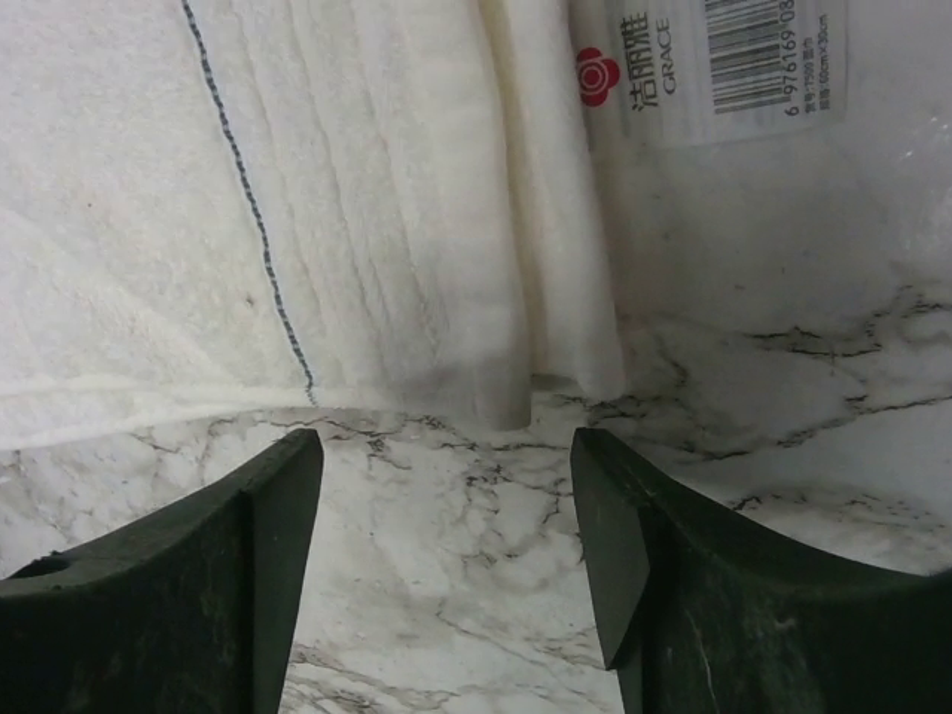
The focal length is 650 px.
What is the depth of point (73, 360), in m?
0.23
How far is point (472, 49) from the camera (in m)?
0.12
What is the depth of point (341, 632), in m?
0.24
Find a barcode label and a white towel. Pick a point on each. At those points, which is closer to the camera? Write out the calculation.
Barcode label: at (750, 73), depth ≈ 10.4 cm
White towel: at (211, 207), depth ≈ 17.1 cm
Compare the depths: 10.4 < 17.1
Answer: barcode label
